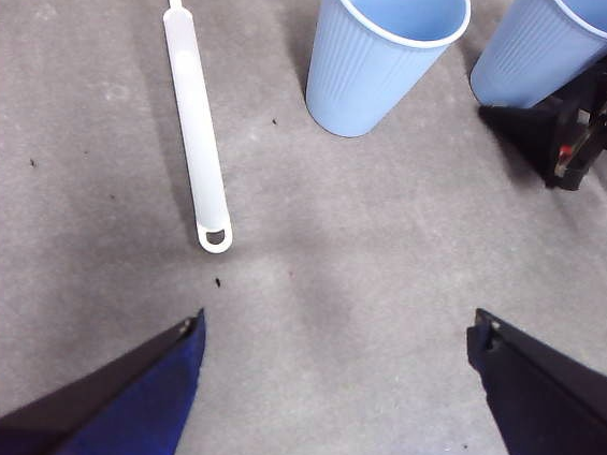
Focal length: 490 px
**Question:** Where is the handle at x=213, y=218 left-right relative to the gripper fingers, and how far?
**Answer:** It comes to 75 mm to the left.

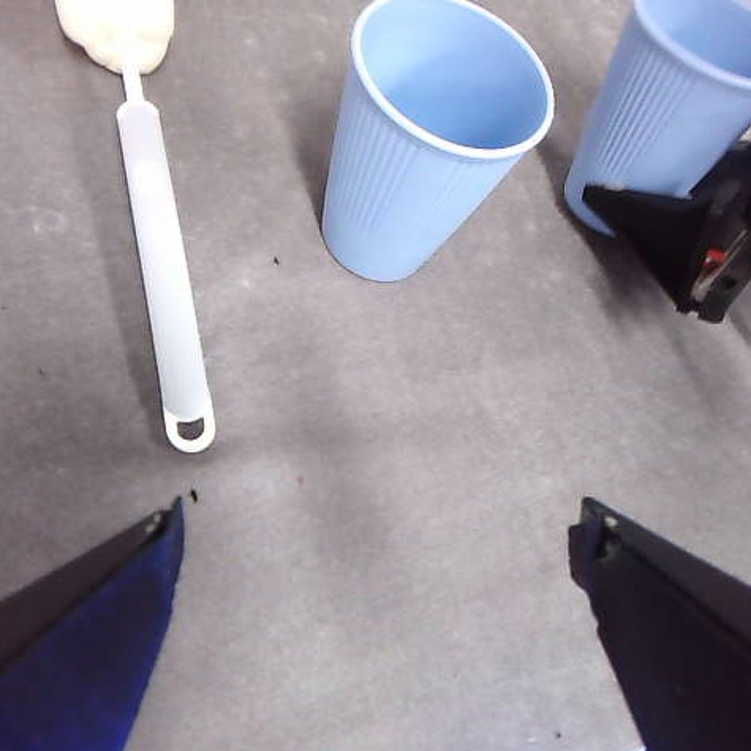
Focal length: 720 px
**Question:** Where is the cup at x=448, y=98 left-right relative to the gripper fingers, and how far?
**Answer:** It comes to 29 mm to the right.

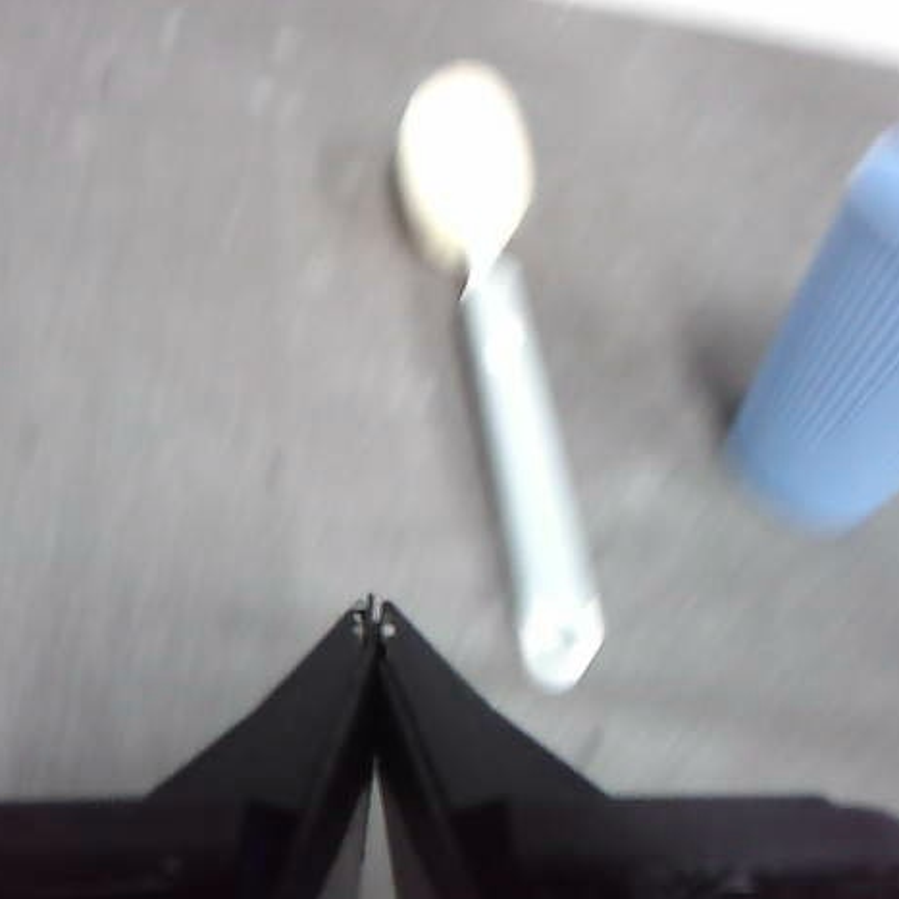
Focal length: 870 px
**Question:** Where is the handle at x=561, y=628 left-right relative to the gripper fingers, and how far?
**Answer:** It comes to 53 mm to the right.

